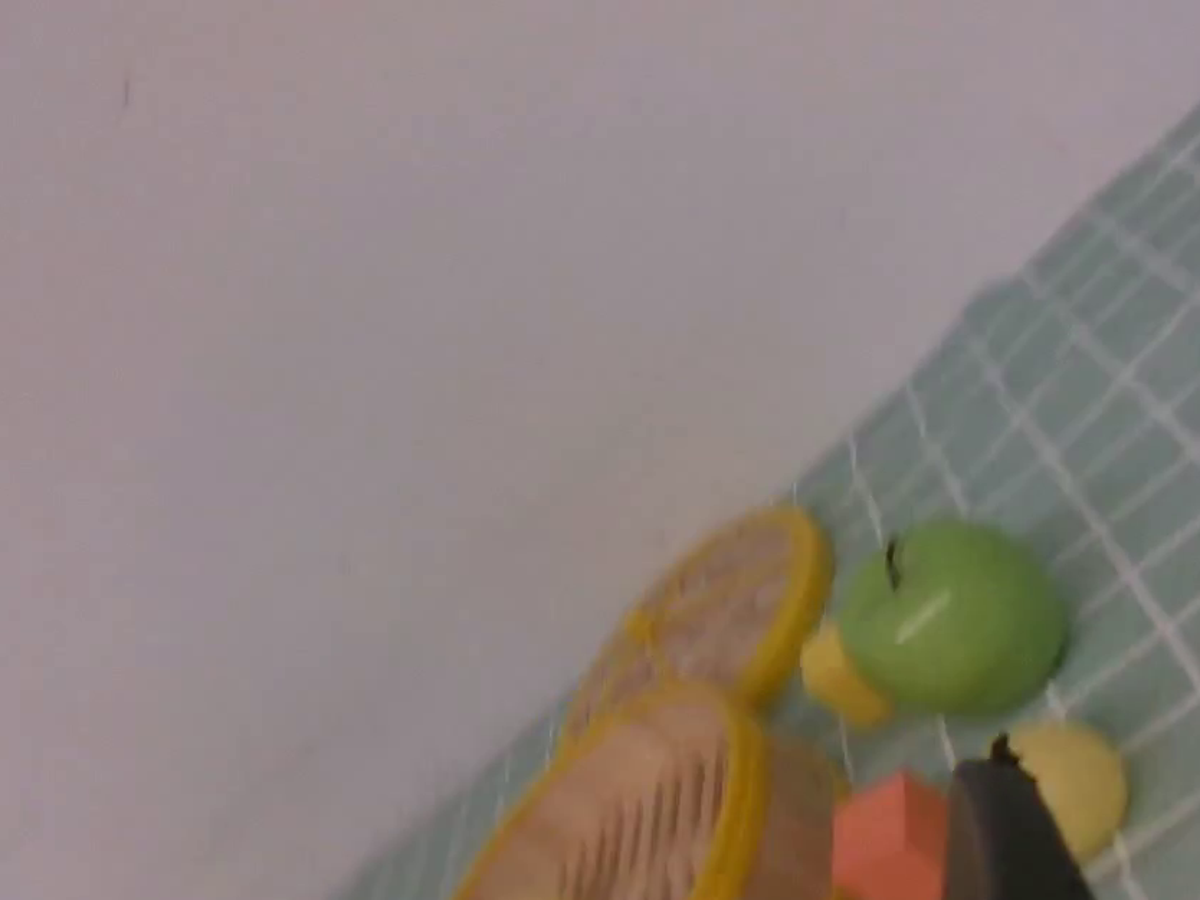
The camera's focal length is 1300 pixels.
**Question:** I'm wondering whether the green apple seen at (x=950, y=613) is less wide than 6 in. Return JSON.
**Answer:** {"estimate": true}

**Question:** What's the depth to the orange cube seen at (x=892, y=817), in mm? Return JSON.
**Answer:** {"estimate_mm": 458}

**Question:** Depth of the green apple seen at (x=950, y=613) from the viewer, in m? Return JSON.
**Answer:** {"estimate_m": 0.480}

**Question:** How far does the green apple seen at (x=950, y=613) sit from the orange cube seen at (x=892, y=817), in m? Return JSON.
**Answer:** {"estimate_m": 0.078}

